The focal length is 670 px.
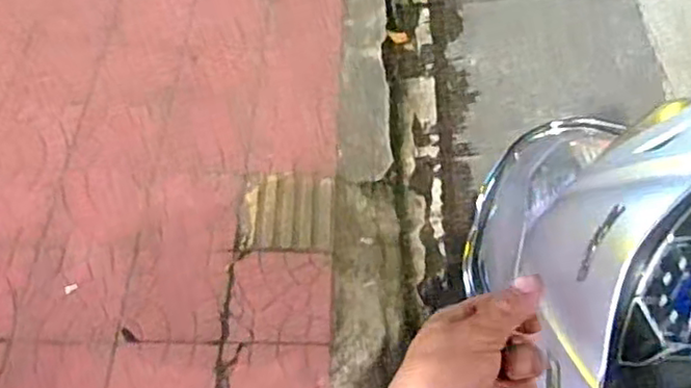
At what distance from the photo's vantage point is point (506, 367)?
0.448 m

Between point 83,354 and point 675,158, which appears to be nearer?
point 675,158

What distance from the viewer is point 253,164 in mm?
1842

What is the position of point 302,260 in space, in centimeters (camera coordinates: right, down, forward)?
(-10.7, 16.7, 168.9)

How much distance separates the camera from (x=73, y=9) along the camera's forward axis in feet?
7.125

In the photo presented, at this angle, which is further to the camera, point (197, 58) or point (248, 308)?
point (197, 58)

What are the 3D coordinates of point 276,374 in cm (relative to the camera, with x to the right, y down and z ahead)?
(-15.3, 40.3, 150.1)

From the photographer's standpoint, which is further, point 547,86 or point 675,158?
point 547,86

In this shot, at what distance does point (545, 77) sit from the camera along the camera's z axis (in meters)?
2.086

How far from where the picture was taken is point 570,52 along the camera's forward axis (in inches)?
84.33

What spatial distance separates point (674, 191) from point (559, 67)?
1.602 m

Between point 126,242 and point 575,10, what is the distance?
63.03 inches

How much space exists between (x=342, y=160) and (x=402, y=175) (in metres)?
0.178

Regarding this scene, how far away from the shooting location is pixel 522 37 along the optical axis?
2197 millimetres

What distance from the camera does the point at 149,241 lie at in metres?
1.691

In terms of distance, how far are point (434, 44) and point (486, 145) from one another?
0.456 metres

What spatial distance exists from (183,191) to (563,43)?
1.289m

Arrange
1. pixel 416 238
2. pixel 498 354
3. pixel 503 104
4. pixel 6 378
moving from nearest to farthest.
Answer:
pixel 498 354 → pixel 6 378 → pixel 416 238 → pixel 503 104

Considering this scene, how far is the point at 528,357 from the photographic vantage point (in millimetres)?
448

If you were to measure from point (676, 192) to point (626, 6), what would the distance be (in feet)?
5.992

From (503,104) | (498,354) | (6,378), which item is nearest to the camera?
(498,354)

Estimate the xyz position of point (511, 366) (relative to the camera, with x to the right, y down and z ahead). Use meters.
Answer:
(0.111, 0.115, 0.448)

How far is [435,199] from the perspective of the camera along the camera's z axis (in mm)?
1870
